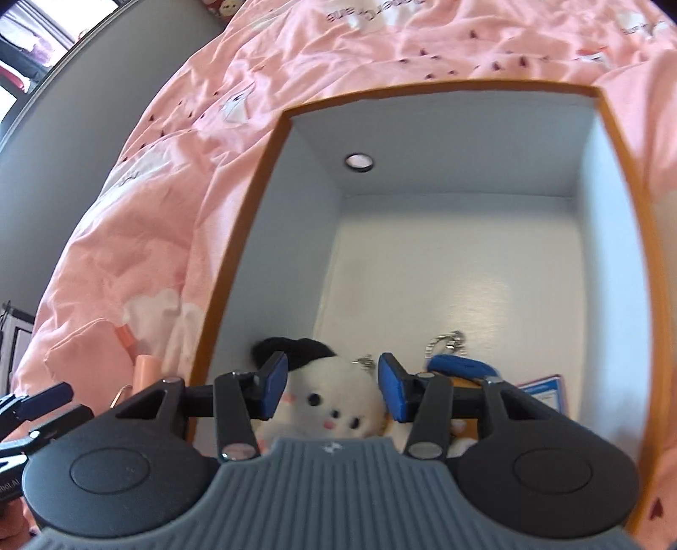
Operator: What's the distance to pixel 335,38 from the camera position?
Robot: about 0.376 m
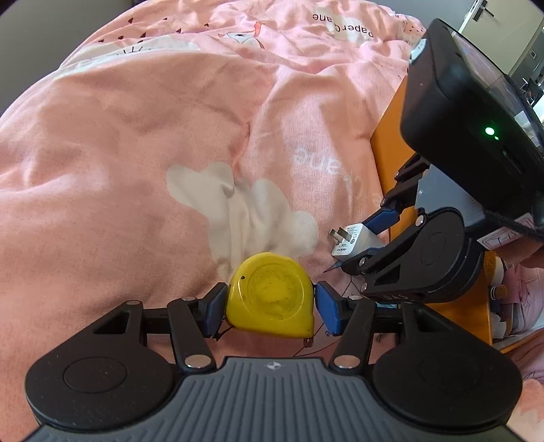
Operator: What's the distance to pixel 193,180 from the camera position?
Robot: about 0.191 m
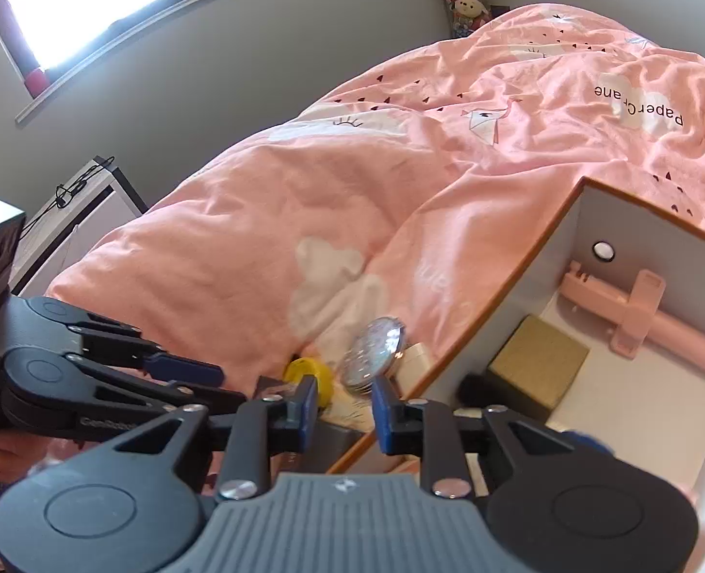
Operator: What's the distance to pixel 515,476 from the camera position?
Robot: about 0.055 m
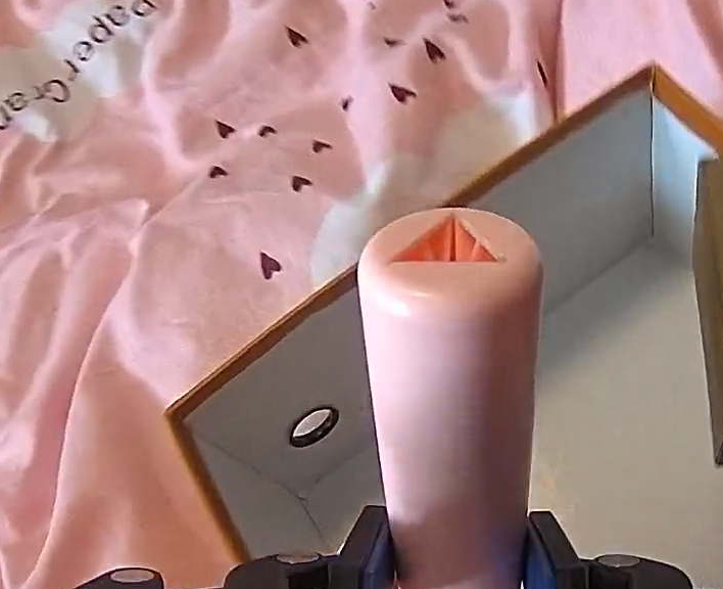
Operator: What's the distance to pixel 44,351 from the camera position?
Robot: about 0.404 m
